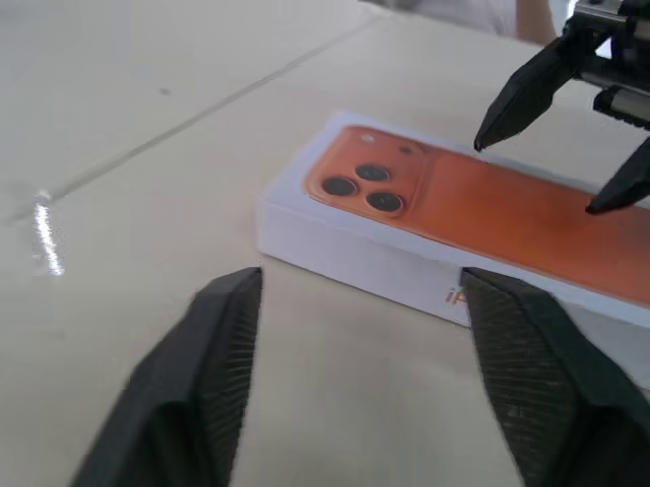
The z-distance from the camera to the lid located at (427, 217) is 17 centimetres.
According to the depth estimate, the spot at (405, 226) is 16 centimetres from the camera.
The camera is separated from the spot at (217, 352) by 7 centimetres.
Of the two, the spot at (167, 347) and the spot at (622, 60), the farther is the spot at (622, 60).
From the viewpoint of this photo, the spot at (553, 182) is 20 centimetres away.
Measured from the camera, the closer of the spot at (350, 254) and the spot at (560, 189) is the spot at (350, 254).
